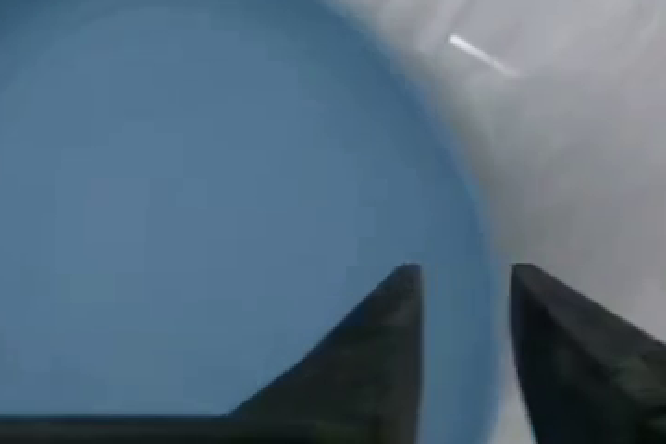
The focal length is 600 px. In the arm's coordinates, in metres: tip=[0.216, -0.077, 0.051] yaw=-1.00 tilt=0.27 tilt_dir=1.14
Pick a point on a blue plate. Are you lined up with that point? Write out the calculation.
Blue plate: pixel (147, 185)
Going straight down, the gripper lands at: (479, 233)
Gap right in the image ≈ -0.101 m
Gap up in the image ≈ 0.013 m
Image right, in the arm's axes = (cos(yaw), sin(yaw)) = (cos(-1.00), sin(-1.00)) = (0.540, -0.841)
Image up, in the arm's axes = (-sin(yaw), cos(yaw)) = (0.841, 0.540)
Move = gap right × image right + gap up × image up = -0.101 × (0.540, -0.841) + 0.013 × (0.841, 0.540) = (-0.044, 0.092) m
New position = tip + move = (0.216, -0.077) + (-0.044, 0.092) = (0.172, 0.015) m
Distance to move = √((-0.044)² + 0.092²) = 0.102 m
Lined up (within 0.02 m)? 0.102 ≥ 0.02, so no
